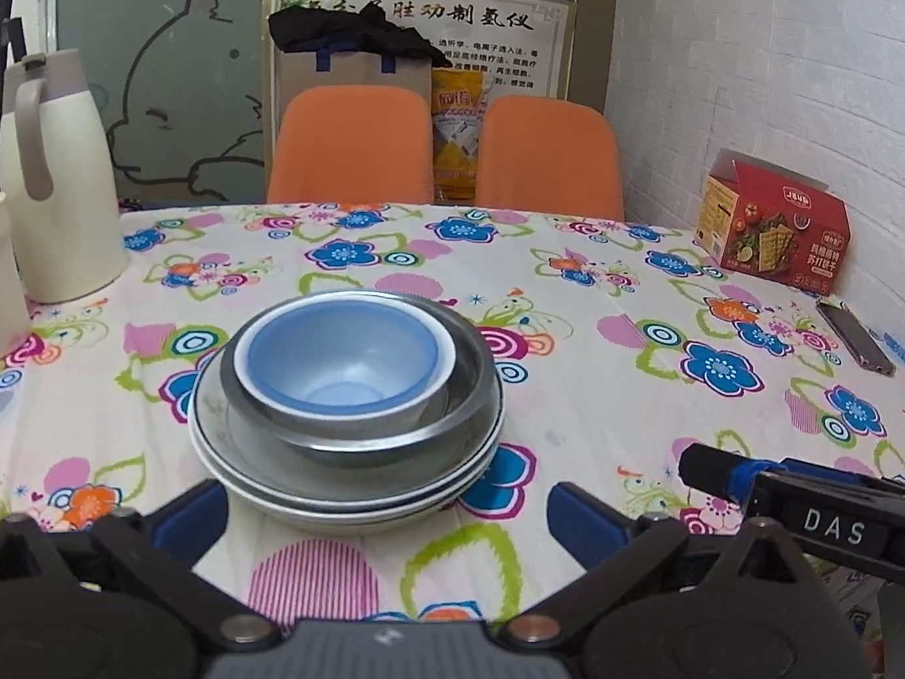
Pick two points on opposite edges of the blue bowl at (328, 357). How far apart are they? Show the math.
Actual size ≈ 11.5 cm
Opposite edges: (235, 356), (454, 356)
Apparent size = 454 − 235 = 219 px
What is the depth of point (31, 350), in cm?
34.4
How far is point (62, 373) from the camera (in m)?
0.329
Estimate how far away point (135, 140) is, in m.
1.429
